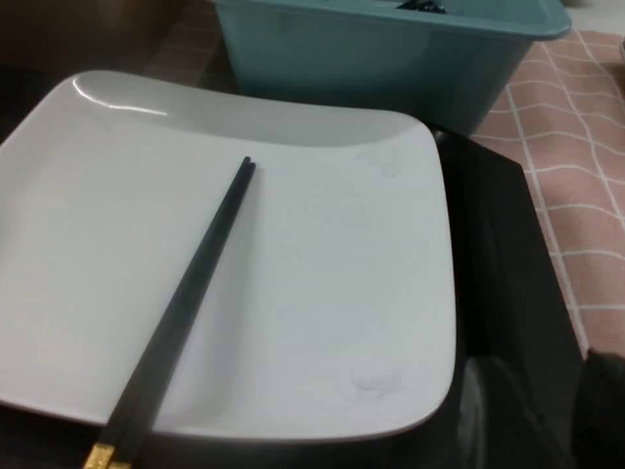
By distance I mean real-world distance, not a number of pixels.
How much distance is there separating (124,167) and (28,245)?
0.078m

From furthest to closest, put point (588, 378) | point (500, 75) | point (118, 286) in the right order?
point (500, 75), point (118, 286), point (588, 378)

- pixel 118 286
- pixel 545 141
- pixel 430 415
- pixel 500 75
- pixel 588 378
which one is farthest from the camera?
pixel 545 141

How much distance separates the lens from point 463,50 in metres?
0.334

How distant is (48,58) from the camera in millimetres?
412

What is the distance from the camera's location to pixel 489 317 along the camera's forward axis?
0.826 feet

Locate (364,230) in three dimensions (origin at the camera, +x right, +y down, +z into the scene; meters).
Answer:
(0.030, -0.002, 0.336)

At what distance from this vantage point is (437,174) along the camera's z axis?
1.042 ft

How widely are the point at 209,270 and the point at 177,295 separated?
0.023 metres

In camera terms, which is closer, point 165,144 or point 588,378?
point 588,378

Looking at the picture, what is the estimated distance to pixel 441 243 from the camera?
284 millimetres

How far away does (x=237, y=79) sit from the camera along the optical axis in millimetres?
396

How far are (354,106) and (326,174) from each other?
5.6cm

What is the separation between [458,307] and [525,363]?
55 mm

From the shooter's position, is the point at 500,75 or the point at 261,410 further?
the point at 500,75

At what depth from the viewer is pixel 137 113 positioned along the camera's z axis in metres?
0.396

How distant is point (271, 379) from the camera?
10.20 inches

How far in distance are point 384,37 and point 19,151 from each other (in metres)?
0.215

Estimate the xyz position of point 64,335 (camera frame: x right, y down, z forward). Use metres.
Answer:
(-0.110, 0.045, 0.267)

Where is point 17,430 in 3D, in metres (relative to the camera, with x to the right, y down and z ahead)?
(-0.116, 0.077, 0.236)

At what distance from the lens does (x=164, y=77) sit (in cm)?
44.9

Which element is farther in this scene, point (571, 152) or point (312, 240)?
point (571, 152)

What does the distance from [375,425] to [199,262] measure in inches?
4.96
